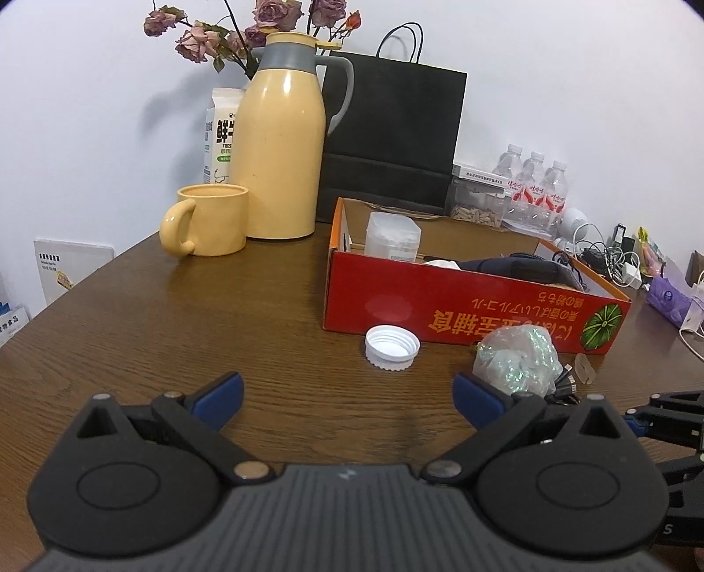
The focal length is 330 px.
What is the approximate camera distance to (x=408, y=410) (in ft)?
0.654

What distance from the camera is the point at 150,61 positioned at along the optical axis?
1.734 ft

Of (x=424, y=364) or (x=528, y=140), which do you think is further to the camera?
(x=528, y=140)

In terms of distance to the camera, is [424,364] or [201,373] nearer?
[201,373]

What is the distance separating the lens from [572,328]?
0.268 m

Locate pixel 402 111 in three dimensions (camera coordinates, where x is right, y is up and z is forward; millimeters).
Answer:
(93, 318, 509)

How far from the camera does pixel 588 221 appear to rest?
68.2 cm

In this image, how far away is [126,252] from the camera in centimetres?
35.4

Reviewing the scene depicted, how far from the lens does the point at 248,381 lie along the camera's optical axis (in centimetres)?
20.4

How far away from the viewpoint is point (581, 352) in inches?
11.17

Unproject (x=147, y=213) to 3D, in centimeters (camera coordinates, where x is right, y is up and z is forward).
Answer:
(-50.6, 20.1, 69.5)

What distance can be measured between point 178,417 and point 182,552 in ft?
0.159

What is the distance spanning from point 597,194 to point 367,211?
0.668 m

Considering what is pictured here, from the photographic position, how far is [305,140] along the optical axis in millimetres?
415

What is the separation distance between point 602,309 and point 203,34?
630 millimetres

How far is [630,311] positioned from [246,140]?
2.274 ft

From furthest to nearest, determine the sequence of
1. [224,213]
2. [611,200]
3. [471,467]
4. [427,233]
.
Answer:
[611,200] → [427,233] → [224,213] → [471,467]

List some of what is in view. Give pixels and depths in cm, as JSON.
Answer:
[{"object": "black paper bag", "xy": [392, 145], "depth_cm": 53.5}, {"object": "red cardboard box", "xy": [440, 308], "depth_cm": 25.6}, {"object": "yellow thermos", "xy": [282, 150], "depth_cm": 40.4}, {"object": "yellow mug", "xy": [211, 225], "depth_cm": 36.0}, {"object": "glittery crumpled bag", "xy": [517, 361], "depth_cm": 19.1}]
